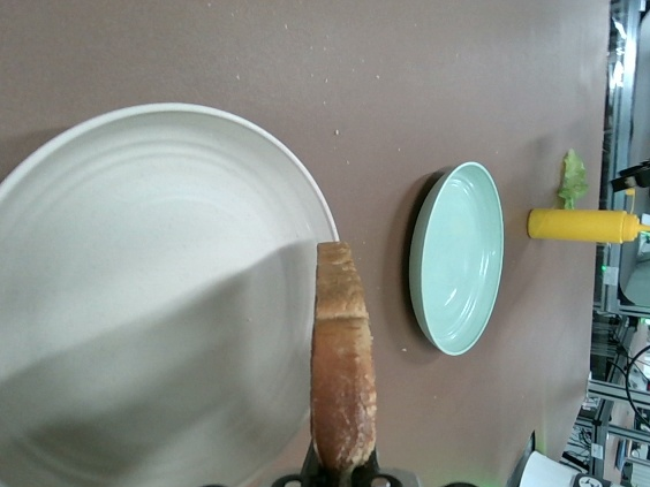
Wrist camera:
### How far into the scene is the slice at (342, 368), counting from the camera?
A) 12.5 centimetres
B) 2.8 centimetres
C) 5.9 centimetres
A

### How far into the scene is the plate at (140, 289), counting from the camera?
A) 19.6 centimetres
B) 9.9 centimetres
A

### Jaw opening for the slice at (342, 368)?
1.7 centimetres

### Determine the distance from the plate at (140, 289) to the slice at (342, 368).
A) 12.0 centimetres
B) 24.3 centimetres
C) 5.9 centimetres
A

